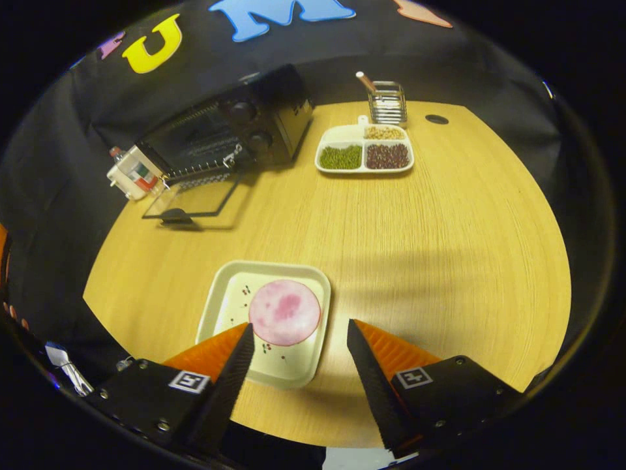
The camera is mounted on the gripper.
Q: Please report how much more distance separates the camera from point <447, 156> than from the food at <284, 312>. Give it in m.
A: 0.055
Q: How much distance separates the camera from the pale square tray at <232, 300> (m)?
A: 0.236
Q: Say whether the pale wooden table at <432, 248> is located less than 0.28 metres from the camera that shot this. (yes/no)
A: Yes.
